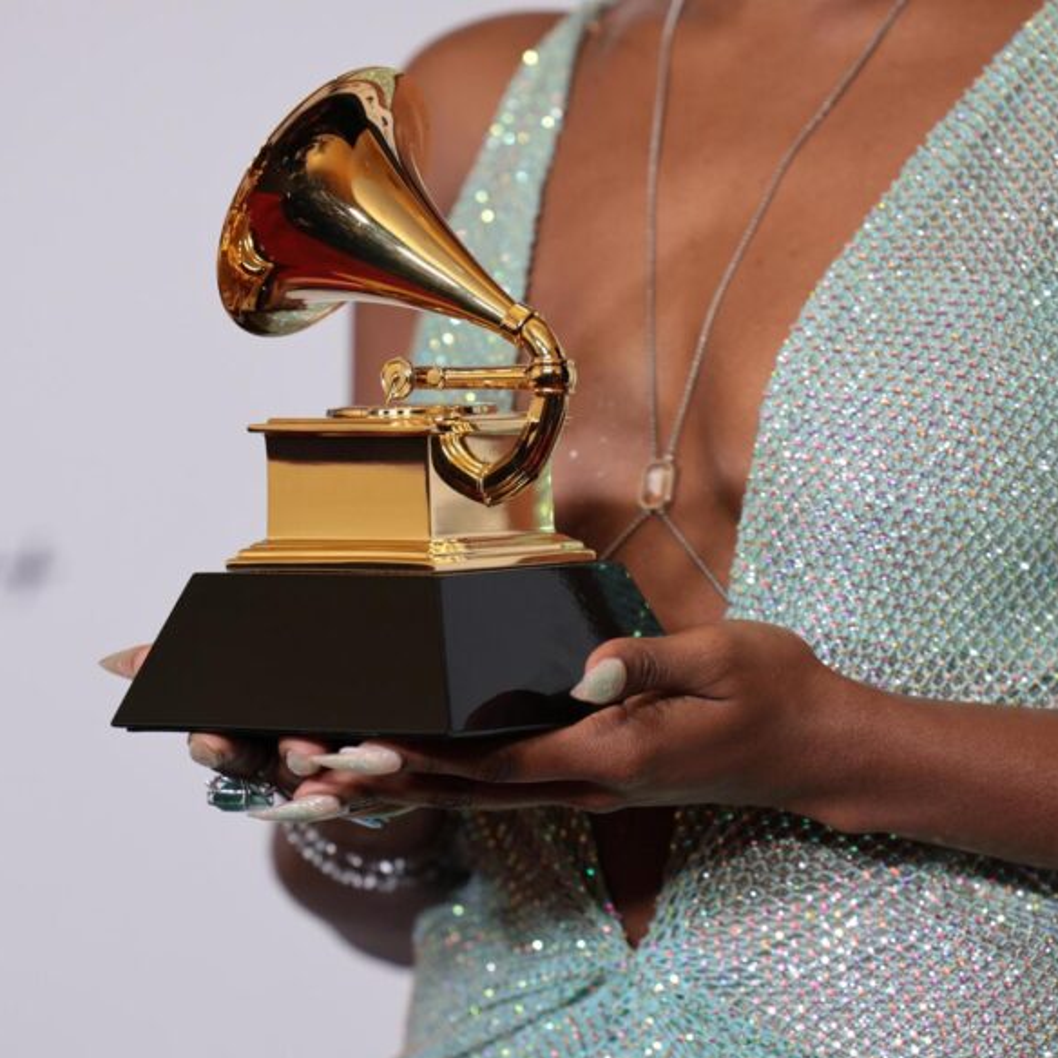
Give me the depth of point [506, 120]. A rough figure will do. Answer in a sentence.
The camera is 1.5 m from point [506, 120].
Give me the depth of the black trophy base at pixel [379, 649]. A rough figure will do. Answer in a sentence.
The camera is 1.2 m from the black trophy base at pixel [379, 649].
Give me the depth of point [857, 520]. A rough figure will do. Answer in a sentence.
The camera is 1.3 m from point [857, 520].
